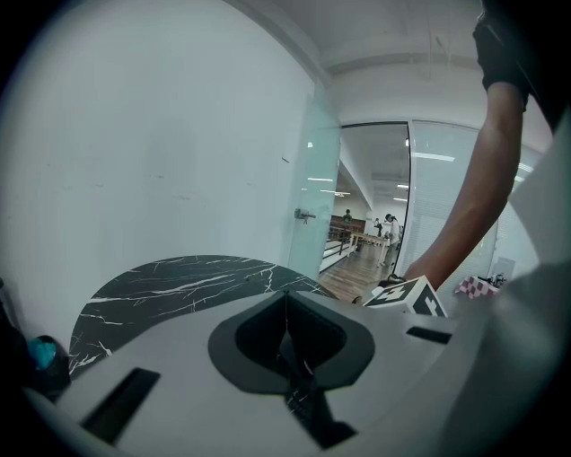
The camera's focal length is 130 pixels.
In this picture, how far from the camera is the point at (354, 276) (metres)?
2.468
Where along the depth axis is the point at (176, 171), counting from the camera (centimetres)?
48.4
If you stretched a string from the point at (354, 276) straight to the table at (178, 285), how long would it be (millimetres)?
2837
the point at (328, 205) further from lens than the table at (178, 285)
Yes
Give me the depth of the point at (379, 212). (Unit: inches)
145.0
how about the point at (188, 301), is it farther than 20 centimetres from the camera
Yes
